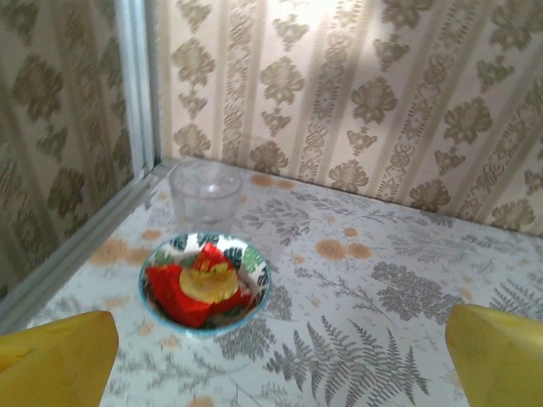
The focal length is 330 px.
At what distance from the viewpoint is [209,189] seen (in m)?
0.464

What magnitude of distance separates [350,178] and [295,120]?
0.454 feet

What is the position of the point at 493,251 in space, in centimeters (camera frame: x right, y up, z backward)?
(33.7, -7.3, -50.3)

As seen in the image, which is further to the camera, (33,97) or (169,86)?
(169,86)

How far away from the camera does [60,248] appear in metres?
0.434

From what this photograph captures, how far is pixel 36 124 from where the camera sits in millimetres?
367

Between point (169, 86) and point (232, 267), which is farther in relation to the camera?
point (169, 86)

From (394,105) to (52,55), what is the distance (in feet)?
1.465

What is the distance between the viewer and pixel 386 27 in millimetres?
439

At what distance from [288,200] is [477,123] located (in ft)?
0.992

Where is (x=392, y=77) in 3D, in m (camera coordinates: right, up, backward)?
(0.169, 0.182, -0.472)

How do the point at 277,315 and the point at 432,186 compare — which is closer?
the point at 277,315

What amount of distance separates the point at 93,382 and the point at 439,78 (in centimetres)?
51.8

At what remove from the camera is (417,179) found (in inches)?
21.61

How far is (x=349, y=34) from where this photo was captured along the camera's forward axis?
45.2cm

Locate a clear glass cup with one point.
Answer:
[205, 191]

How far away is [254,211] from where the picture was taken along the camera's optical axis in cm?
49.4

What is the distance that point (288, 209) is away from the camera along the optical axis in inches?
20.10
